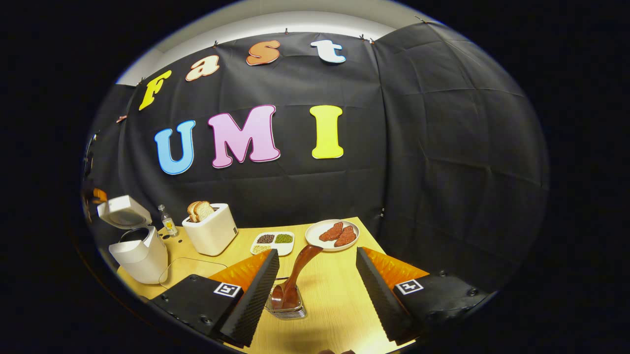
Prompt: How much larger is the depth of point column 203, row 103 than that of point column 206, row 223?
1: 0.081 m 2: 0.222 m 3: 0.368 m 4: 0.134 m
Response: 4

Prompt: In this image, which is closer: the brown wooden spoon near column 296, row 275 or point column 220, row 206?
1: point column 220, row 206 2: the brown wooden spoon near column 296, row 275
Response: 2

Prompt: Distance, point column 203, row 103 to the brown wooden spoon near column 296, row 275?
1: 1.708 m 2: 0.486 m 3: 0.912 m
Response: 3

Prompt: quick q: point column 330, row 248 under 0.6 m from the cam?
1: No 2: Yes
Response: 2

